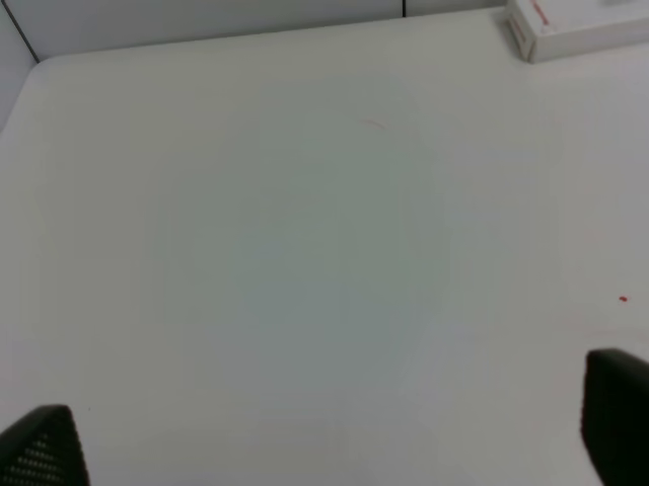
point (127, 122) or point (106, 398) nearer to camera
Point (106, 398) is nearer the lens.
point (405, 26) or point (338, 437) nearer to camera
Point (338, 437) is nearer the lens.
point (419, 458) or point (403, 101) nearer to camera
Point (419, 458) is nearer the lens.
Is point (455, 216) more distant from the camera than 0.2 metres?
Yes
